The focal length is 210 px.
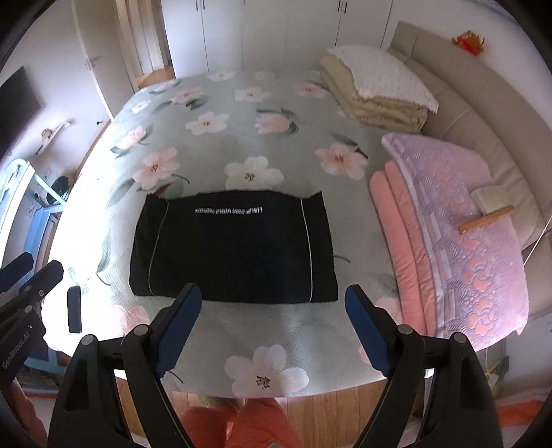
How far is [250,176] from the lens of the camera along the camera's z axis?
27.00 inches

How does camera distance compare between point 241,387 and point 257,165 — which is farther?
point 257,165

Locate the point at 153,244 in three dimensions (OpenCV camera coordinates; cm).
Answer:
(-30.7, 3.6, 47.9)

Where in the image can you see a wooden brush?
(486, 219)

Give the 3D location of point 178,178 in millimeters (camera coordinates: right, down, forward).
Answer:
(-335, -179, 675)

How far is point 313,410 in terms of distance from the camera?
2.459ft

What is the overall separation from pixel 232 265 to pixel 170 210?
23.9cm

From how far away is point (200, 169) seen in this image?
0.69 metres

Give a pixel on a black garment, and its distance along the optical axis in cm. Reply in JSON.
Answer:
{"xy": [235, 248], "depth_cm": 47.8}

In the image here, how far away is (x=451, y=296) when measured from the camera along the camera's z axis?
1.092ft

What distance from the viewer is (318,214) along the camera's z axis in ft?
1.75

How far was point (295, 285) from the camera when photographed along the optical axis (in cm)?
46.3

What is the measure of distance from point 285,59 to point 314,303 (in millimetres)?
2092

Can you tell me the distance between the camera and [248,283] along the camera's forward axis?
45.8 centimetres

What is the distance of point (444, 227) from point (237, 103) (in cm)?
100.1

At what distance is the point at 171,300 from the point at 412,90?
1229 millimetres

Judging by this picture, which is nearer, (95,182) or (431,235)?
(431,235)

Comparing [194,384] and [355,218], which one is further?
[355,218]

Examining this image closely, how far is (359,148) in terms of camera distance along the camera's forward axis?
787 millimetres
